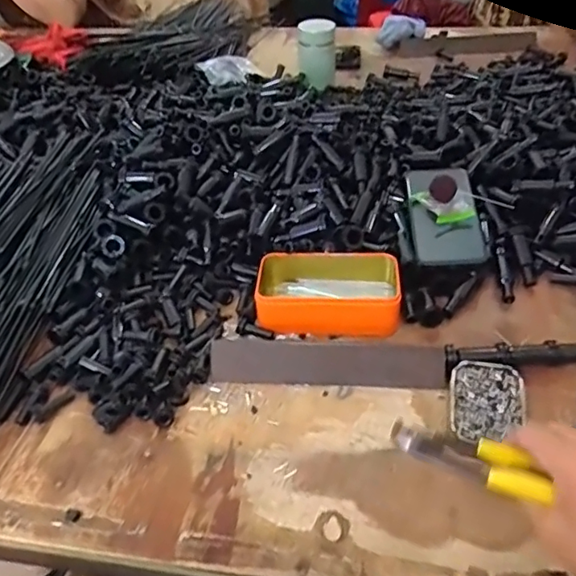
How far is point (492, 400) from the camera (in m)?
0.46
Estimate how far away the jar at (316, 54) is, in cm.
95.4
